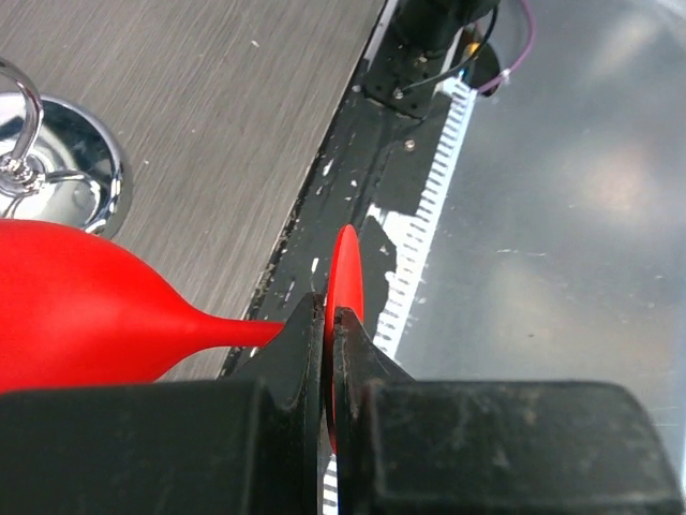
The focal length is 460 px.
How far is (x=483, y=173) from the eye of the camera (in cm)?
48.6

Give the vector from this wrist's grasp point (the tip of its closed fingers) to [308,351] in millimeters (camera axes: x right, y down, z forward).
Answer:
(-4, 2, -48)

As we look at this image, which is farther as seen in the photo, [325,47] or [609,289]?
[609,289]

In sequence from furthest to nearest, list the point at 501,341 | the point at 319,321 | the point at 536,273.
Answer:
the point at 536,273 → the point at 501,341 → the point at 319,321

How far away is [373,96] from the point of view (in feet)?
1.524

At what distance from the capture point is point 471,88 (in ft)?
1.664

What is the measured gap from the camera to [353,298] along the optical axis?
0.158 metres

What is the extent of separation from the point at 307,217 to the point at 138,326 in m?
0.279

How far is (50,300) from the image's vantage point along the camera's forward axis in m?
0.147

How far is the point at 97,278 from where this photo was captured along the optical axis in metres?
0.156

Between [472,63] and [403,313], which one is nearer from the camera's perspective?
[403,313]

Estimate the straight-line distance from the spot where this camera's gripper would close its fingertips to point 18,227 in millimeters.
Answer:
122

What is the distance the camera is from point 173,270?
1.251 feet

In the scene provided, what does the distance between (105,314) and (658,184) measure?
0.621 meters

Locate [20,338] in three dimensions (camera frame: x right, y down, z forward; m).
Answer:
(-0.098, 0.025, 0.140)

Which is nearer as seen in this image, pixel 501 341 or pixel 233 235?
pixel 233 235

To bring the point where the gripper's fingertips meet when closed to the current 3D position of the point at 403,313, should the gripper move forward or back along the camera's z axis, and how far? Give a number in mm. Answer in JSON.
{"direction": "forward", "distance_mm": 277}

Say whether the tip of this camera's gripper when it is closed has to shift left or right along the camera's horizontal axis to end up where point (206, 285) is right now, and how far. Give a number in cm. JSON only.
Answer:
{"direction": "left", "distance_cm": 11.0}

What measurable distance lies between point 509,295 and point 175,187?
33.2cm

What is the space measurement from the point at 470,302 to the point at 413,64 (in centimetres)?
25.1

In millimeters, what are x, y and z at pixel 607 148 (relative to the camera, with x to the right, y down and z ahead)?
(312, -128, 544)

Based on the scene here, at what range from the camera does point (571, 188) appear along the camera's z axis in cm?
51.5

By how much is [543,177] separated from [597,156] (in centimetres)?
8.7

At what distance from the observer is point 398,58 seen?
48.0 centimetres

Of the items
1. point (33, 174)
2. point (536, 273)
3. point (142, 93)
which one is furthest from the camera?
point (536, 273)

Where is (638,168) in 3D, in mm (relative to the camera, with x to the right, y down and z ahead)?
(354, -106, 551)

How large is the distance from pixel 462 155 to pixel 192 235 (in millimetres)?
283
